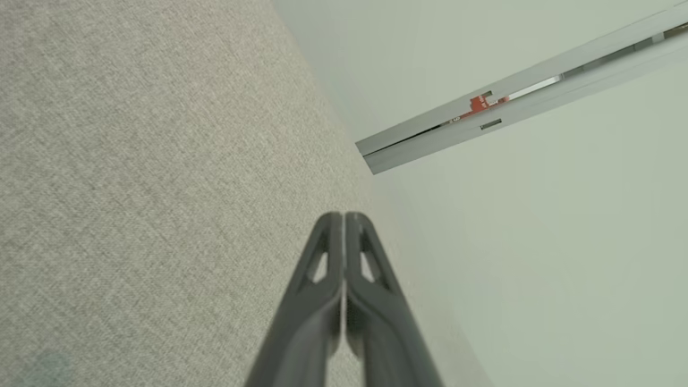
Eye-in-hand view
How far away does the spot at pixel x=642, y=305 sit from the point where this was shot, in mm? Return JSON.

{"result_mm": 870}

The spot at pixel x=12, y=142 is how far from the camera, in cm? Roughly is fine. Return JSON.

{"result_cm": 15}

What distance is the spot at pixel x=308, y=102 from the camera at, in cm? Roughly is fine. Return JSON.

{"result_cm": 36}

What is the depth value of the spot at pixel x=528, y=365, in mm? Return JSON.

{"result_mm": 1011}

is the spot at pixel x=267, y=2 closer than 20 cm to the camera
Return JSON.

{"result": false}

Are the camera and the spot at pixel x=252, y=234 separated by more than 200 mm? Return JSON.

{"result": true}

